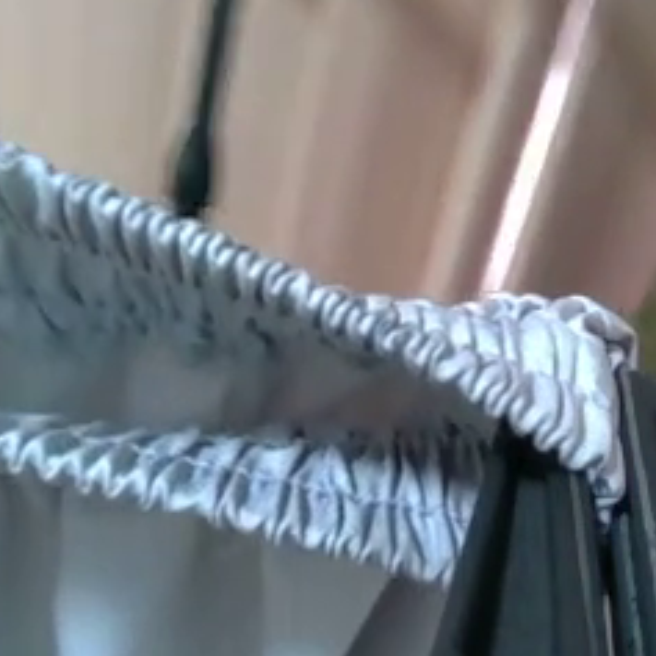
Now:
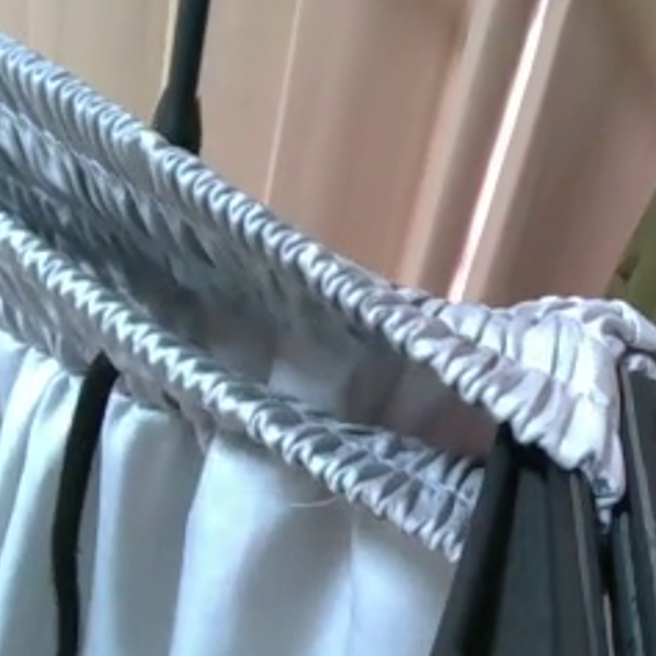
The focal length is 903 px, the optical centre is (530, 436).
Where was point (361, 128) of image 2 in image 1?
[379, 172]
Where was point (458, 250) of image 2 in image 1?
[474, 292]
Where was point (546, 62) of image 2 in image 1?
[565, 111]
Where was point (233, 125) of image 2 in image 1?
[254, 167]
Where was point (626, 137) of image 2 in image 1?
[643, 186]
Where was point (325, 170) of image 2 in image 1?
[342, 211]
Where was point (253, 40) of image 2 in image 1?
[275, 81]
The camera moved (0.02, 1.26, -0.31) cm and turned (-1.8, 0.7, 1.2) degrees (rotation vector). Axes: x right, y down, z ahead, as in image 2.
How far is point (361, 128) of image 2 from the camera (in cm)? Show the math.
Same point in image 1: (379, 172)
Lens distortion: small
Corrected for the turn = (379, 172) rotated by (1.8, -0.7, -1.2) degrees = (360, 144)
Parallax in y = 144 - 128 = 16 px
Pixels from centre = 144 - 436 = -292 px
Depth = (focal length * move down - pixels from centre * move ahead) / parallax = (903 * 1.26 - (-292) * (-0.31)) / 16 = (1137.78 - 90.52) / 16 = 1047.26 / 16 = 65.5 cm
